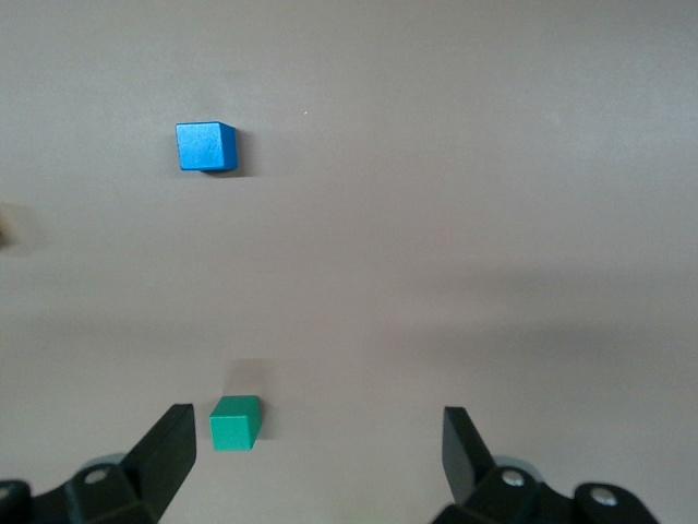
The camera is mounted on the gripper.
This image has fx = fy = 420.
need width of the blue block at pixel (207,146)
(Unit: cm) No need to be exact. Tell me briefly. Something like 6 cm.
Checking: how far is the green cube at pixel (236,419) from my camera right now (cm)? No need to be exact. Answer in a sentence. The depth is 52 cm.
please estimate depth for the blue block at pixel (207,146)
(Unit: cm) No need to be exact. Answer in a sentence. The camera is 45 cm from the blue block at pixel (207,146).
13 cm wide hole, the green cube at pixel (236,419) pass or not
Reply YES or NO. YES
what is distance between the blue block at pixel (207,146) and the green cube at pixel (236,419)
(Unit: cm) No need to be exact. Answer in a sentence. It's about 33 cm.
